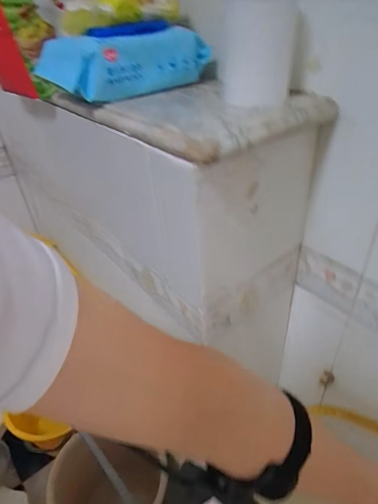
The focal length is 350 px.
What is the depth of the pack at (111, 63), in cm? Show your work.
Opposite edges: (33, 73), (211, 55)
True size ≈ 21.6 cm
Size in the image = √((211 − 33)² + (73 − 55)²) = 179 px
Distance = focal length × true size ÷ size in the image = 350 × 21.6 ÷ 179 = 42.2 cm
